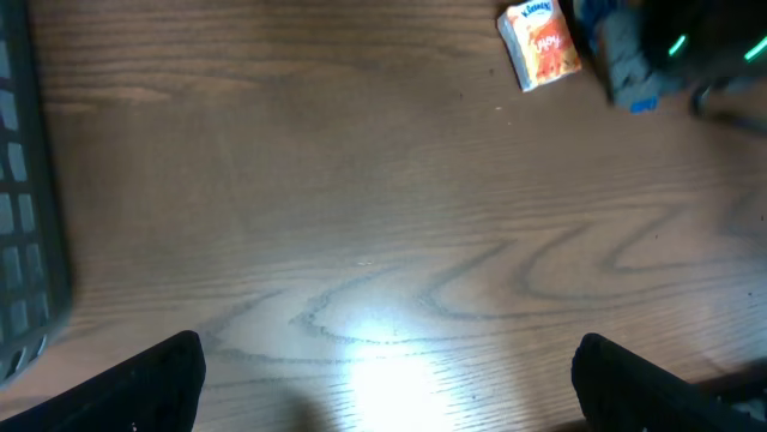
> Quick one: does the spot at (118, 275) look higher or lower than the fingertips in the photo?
higher
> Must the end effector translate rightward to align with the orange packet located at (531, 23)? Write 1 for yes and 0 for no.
1
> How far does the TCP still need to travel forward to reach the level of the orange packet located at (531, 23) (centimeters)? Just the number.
31.1
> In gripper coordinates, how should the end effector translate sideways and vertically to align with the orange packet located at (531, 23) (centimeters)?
12.8 to the right, 7.6 up
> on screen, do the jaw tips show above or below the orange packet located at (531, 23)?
below
